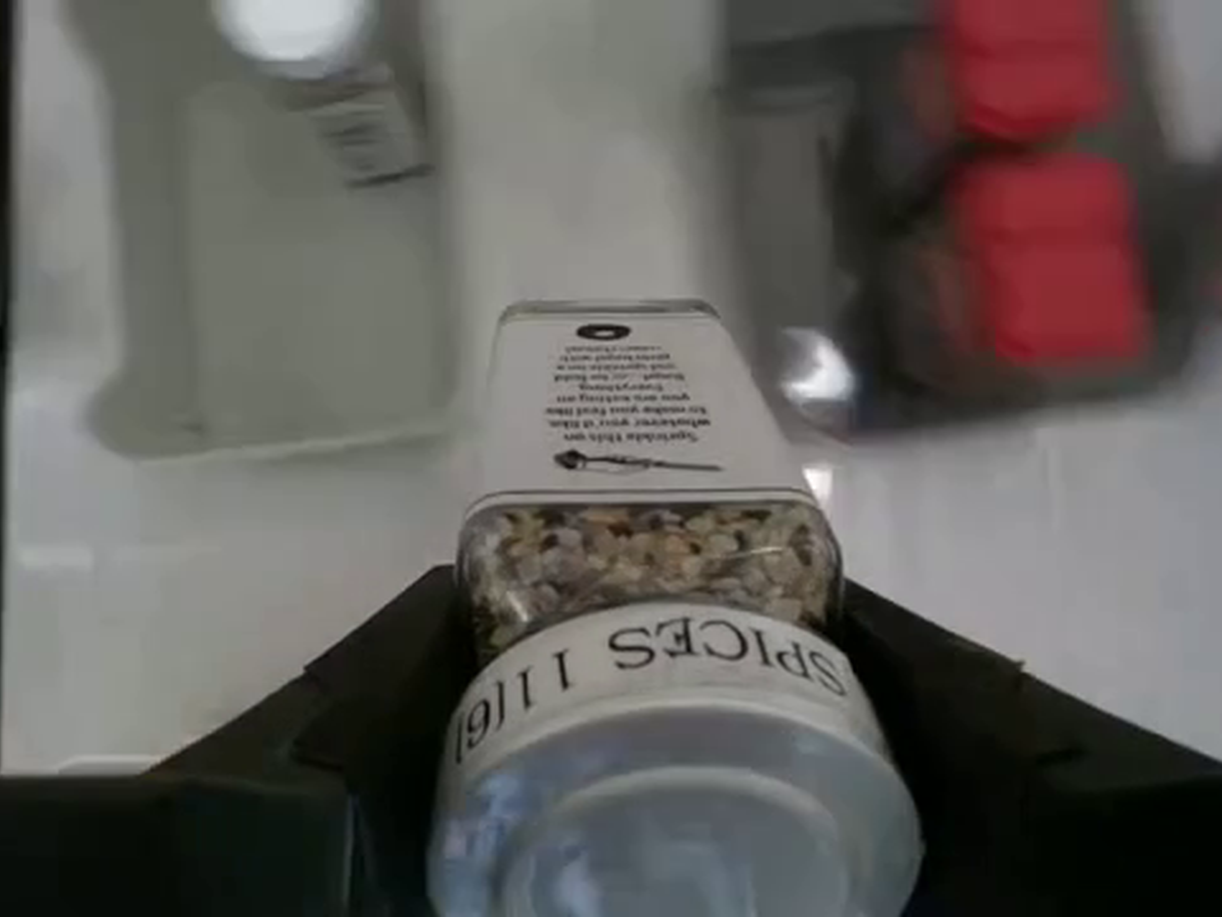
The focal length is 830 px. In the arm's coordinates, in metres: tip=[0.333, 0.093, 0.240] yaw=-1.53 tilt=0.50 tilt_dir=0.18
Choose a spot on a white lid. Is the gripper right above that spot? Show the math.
White lid: at (675, 790)
Going straight down, the gripper lands at: (635, 602)
Error right in the image ~ 0.003 m
Error up in the image ~ -0.015 m
Image right, in the arm's axes = (cos(yaw), sin(yaw)) = (cos(-1.53), sin(-1.53)) = (0.041, -0.999)
Image up, in the arm's axes = (-sin(yaw), cos(yaw)) = (0.999, 0.041)
Move = error right * image right + error up * image up = 0.003 * (0.041, -0.999) + (-0.015) * (0.999, 0.041) = (-0.015, -0.004) m
New position = tip + move = (0.333, 0.093) + (-0.015, -0.004) = (0.318, 0.089) m
Distance to move = sqrt((-0.015)**2 + (-0.004)**2) = 0.016 m
Lined up (within 0.02 m)? 0.016 < 0.02, so yes
